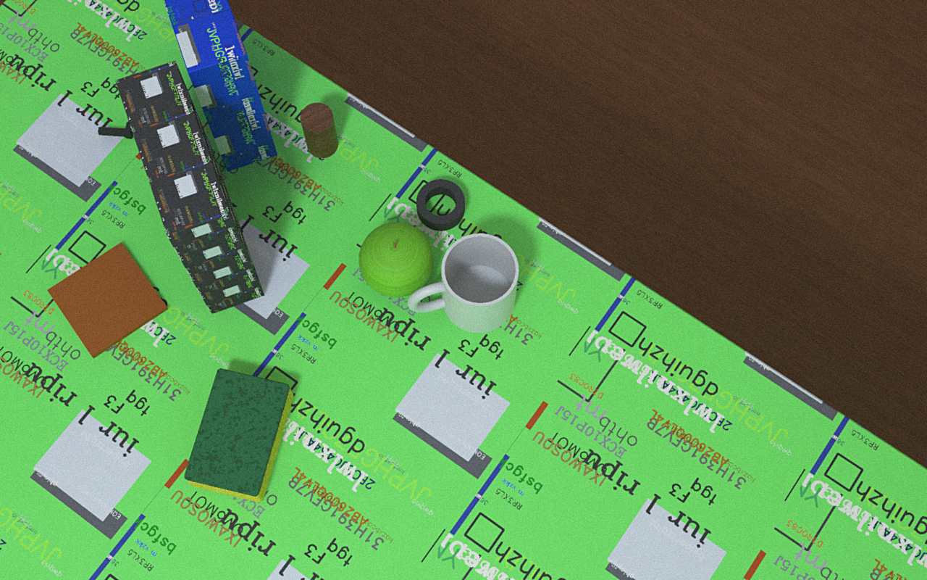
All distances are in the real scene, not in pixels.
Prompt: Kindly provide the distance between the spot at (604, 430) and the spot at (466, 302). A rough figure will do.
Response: 19 centimeters

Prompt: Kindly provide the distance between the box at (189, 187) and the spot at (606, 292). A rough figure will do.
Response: 44 centimeters

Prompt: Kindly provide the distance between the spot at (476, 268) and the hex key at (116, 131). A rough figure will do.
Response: 41 centimeters

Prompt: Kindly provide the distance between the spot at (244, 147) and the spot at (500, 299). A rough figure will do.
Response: 32 centimeters

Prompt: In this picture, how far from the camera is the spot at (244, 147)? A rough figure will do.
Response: 130 centimeters

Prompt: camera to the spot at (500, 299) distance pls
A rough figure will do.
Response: 120 centimeters

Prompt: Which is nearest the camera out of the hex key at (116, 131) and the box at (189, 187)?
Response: the box

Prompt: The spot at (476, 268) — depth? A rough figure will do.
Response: 130 centimeters

